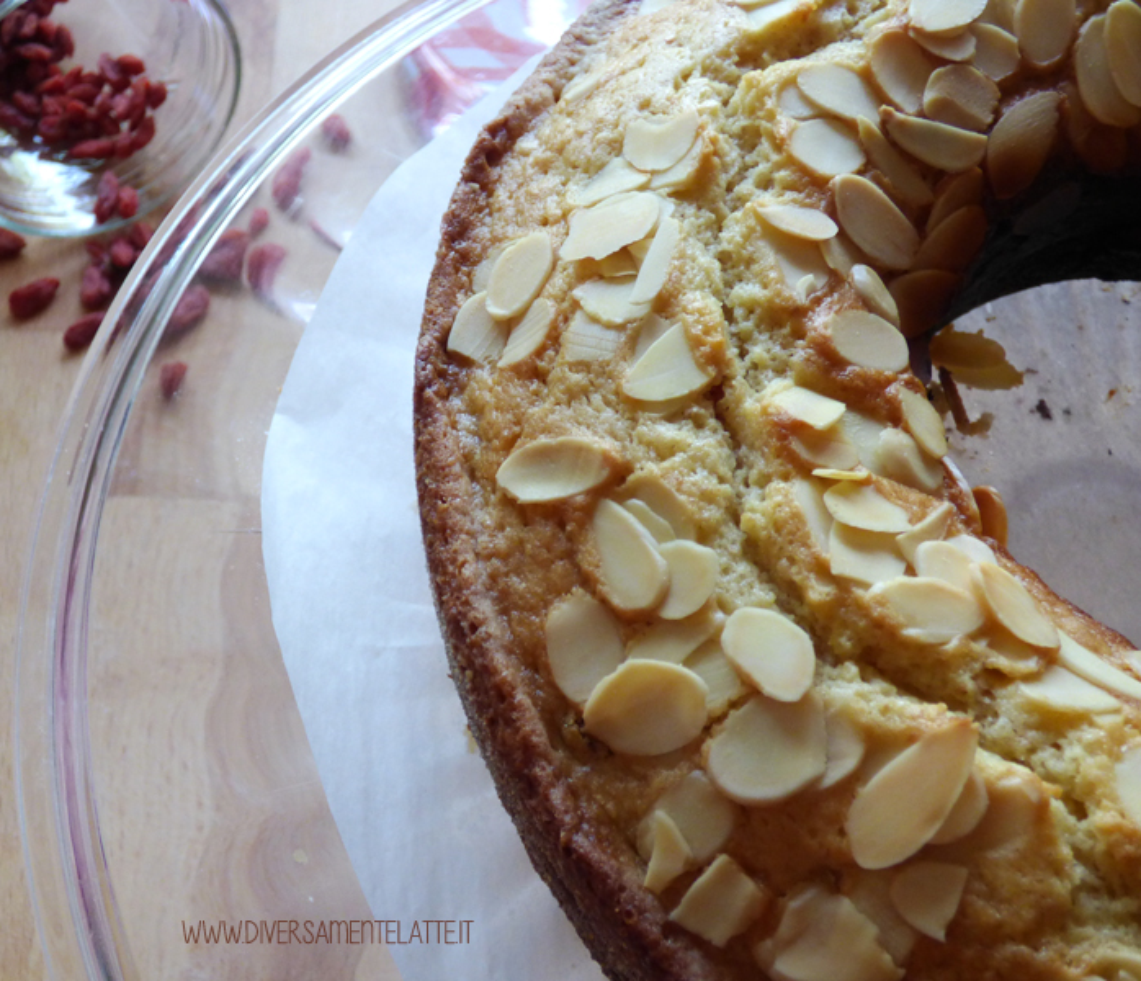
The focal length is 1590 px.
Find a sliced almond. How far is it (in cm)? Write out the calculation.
Pixel: (911, 797)
Edges: (855, 860), (971, 725)
Apparent span = √((971 - 855)² + (860 - 725)²) = 178 px
Real span ≈ 2.2 cm
Depth = focal length × real span / apparent span = 1590 × 2.2 / 178 = 19.7 cm
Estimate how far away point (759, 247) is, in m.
0.232
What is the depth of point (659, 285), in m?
0.227
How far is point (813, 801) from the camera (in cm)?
19.9
